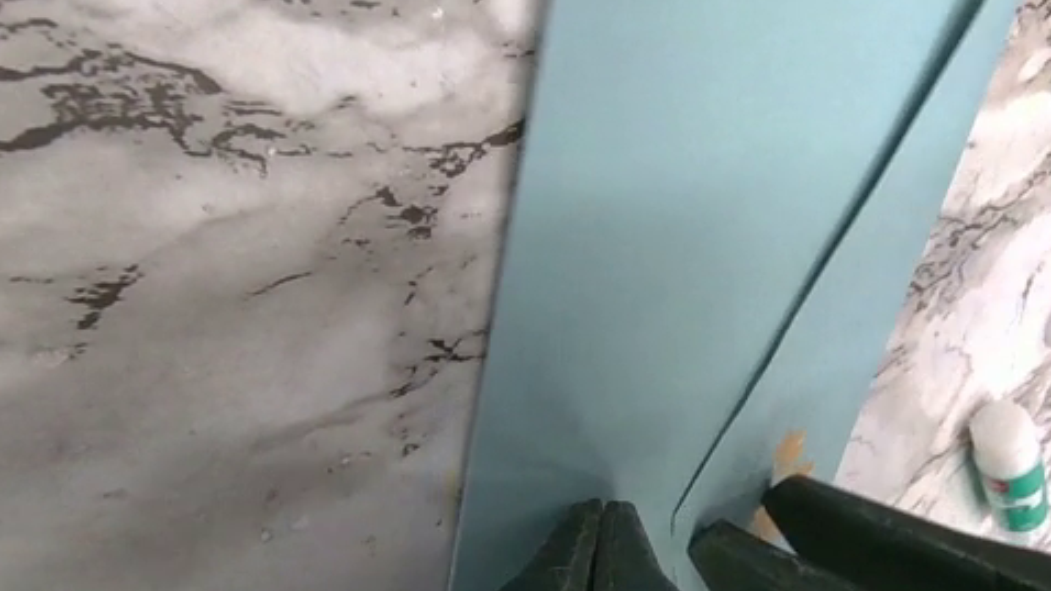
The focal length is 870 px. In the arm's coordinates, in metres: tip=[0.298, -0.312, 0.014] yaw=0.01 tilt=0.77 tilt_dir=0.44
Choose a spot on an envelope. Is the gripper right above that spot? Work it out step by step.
Envelope: at (770, 49)
Spot straight below the gripper: (582, 506)
Error right in the picture ≈ 0.037 m
Error up in the picture ≈ 0.072 m
Picture right, in the arm's axes = (cos(yaw), sin(yaw)) = (cos(0.01), sin(0.01)) = (1.000, 0.010)
Picture up, in the arm's axes = (-sin(yaw), cos(yaw)) = (-0.010, 1.000)
Move = error right × picture right + error up × picture up = 0.037 × (1.000, 0.010) + 0.072 × (-0.010, 1.000) = (0.036, 0.072) m
New position = tip + move = (0.298, -0.312) + (0.036, 0.072) = (0.334, -0.240) m
Length of the move = √(0.036² + 0.072²) = 0.080 m
Lined up (within 0.02 m)? 0.080 ≥ 0.02, so no
